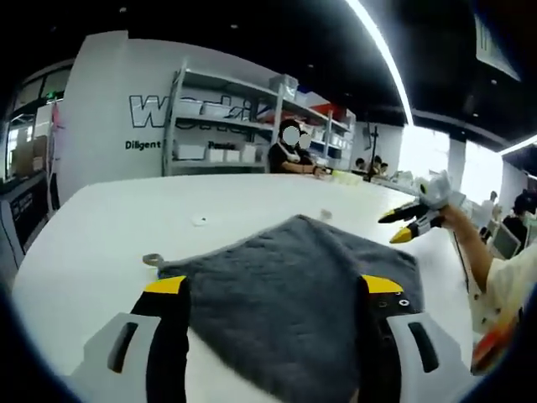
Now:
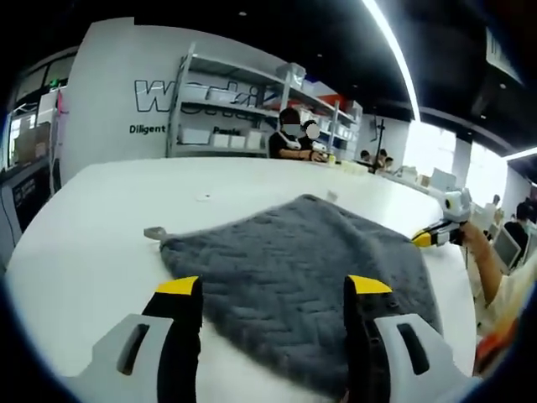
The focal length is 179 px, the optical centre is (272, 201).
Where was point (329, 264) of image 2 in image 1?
[318, 287]
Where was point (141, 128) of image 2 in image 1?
[136, 143]
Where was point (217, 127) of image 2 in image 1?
[212, 141]
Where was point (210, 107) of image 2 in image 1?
[204, 122]
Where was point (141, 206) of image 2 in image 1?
[138, 231]
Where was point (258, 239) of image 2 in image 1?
[250, 264]
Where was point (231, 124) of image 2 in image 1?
[225, 138]
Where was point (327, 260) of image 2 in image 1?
[317, 282]
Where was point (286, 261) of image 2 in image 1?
[277, 285]
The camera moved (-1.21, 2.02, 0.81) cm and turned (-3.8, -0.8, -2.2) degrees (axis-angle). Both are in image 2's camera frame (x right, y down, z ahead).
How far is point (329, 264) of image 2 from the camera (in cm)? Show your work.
In image 1: (318, 287)
Lens distortion: too large to triangulate
Depth: about 20.4 cm
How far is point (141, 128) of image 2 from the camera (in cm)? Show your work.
In image 1: (136, 143)
Lens distortion: too large to triangulate
Depth: about 172.9 cm
